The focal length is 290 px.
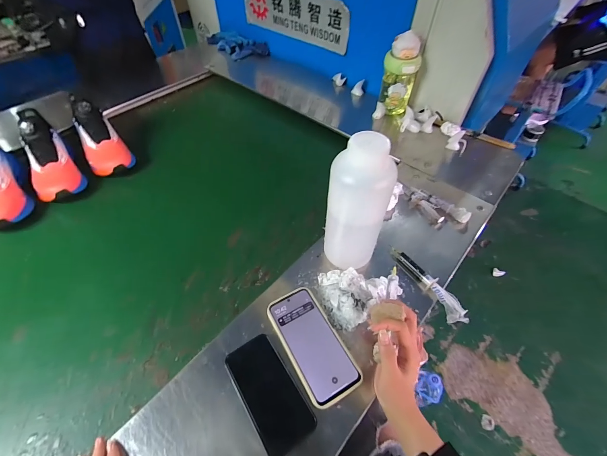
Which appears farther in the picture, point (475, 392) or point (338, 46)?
point (475, 392)

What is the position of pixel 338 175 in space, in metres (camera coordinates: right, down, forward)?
(0.049, -0.074, 0.408)

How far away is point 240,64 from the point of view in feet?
3.959

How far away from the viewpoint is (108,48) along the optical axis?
40.62 inches

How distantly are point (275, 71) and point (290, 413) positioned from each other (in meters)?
1.177

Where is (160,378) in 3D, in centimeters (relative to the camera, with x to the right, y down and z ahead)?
(-22.4, 23.5, 45.2)

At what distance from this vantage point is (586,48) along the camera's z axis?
157.0 cm

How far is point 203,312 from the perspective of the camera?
1.687 feet

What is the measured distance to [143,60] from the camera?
3.719 ft

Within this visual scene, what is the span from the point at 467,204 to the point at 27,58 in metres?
1.661

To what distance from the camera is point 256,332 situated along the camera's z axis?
46.8 cm

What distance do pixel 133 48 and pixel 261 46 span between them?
0.484 m

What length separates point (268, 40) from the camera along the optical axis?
109.4cm

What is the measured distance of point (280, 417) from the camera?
38.9 centimetres

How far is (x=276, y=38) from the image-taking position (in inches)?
42.16

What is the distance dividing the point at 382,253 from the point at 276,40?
3.068 feet

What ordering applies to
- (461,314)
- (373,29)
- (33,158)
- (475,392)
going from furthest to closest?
1. (475,392)
2. (373,29)
3. (33,158)
4. (461,314)

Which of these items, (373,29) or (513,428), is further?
(513,428)

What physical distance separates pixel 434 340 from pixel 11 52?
199.5 centimetres

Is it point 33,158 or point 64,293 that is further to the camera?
point 33,158

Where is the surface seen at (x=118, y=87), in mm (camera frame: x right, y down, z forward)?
(-715, -543, 1114)

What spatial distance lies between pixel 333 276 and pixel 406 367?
176 mm

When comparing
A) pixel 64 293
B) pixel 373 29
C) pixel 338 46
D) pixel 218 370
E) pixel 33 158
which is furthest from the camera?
pixel 338 46
